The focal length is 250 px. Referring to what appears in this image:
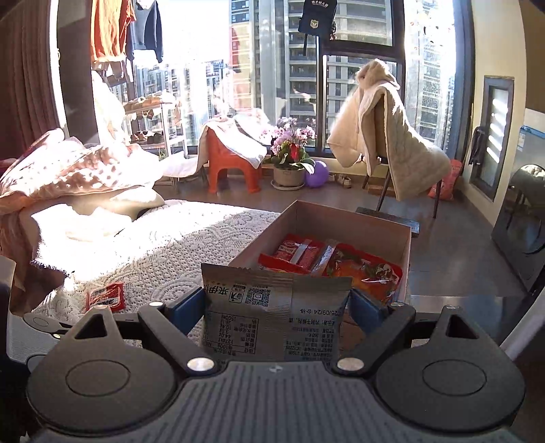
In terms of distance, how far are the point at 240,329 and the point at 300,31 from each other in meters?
2.116

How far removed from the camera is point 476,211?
154.5 cm

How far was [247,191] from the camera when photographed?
1945 mm

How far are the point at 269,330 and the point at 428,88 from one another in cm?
241.9

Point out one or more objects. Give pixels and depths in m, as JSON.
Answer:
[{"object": "orange-and-red bag", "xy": [368, 274], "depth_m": 0.300}, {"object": "blue-and-white snack pouch", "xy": [276, 317], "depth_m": 0.116}, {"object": "orange stool", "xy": [232, 160], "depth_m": 1.785}]

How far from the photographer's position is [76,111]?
0.693 m

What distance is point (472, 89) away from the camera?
141.6cm

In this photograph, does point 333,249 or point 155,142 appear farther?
point 155,142

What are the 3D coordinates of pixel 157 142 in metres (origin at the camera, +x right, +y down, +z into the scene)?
(-1.061, -0.791, 2.013)

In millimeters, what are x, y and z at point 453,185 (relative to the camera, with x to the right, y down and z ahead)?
(1482, -376, 1717)

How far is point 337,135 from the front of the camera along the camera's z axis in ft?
5.713

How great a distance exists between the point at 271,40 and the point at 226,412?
8.712 ft

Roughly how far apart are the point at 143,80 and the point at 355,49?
211.0 cm

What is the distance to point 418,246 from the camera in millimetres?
1283

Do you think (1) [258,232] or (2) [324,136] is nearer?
(1) [258,232]

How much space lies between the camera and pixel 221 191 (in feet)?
6.408

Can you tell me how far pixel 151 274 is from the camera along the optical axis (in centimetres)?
36.1

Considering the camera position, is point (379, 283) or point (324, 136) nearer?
point (379, 283)
